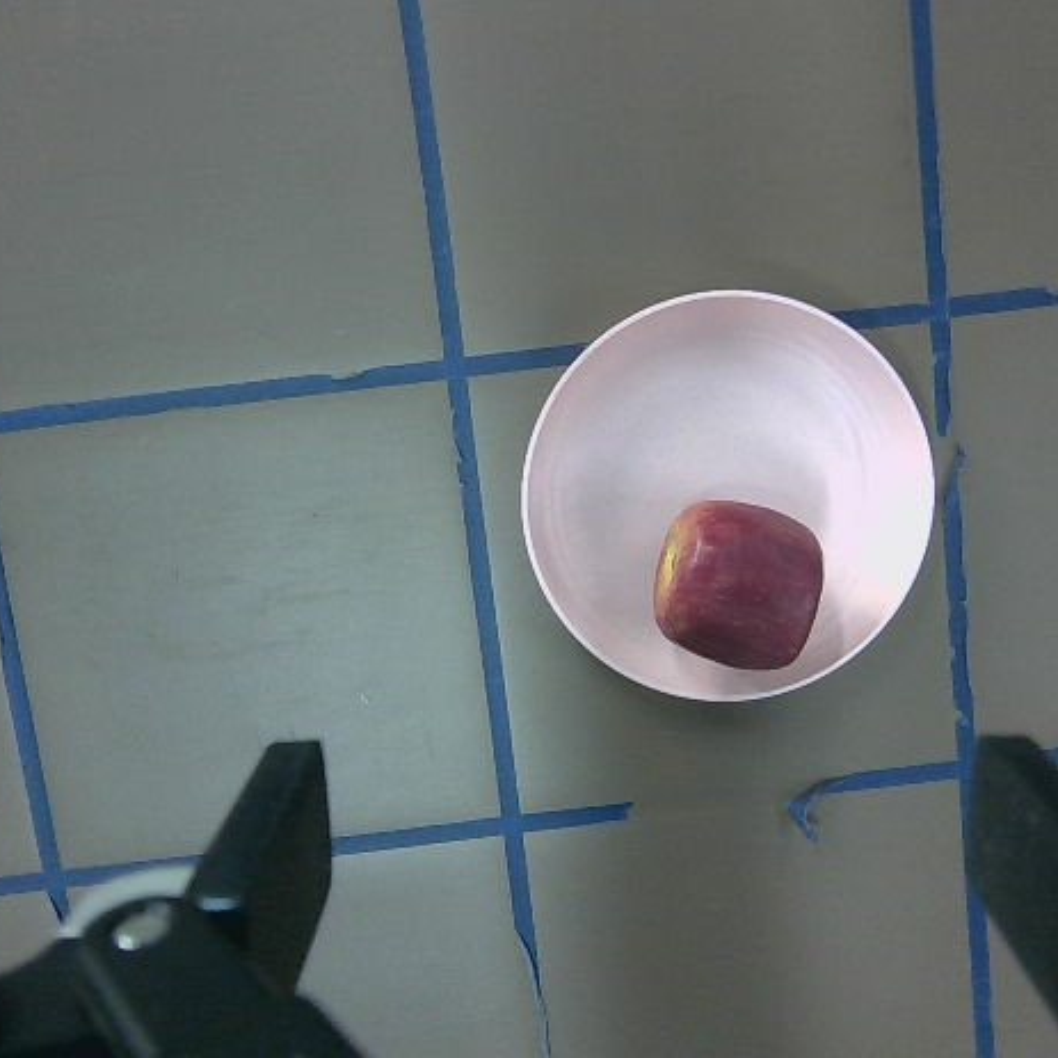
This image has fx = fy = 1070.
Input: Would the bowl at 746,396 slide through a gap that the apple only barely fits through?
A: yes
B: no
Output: B
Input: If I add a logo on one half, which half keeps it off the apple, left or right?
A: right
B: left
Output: B
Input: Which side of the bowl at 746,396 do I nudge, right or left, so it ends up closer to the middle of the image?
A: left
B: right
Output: B
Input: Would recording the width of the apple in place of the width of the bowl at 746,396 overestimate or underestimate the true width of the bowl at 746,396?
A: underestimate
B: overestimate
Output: A
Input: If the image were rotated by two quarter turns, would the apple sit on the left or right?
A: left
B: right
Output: A
